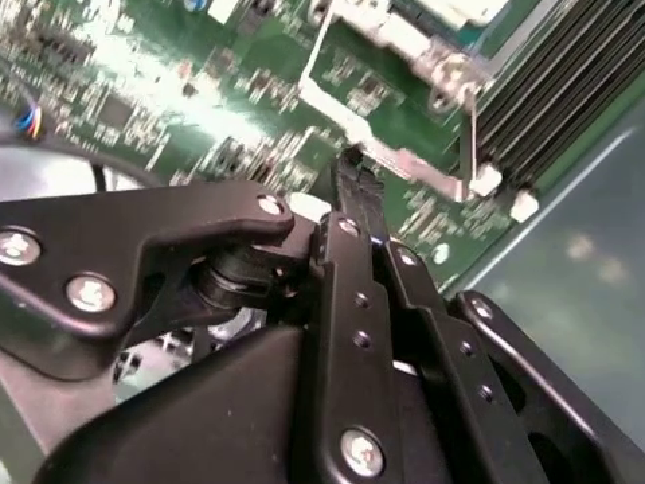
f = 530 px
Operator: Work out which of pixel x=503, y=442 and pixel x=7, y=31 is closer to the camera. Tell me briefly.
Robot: Pixel x=503, y=442 is closest.
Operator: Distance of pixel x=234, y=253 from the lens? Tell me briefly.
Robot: 112mm.
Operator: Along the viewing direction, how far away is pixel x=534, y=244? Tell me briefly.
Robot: 220mm or so.
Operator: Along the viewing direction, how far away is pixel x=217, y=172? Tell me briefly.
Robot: The depth is 212mm.
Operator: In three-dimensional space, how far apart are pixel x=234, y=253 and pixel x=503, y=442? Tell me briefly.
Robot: roughly 61mm
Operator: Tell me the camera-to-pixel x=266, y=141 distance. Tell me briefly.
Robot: The camera is 208mm from pixel x=266, y=141.
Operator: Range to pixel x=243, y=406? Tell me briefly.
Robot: Depth: 73mm.
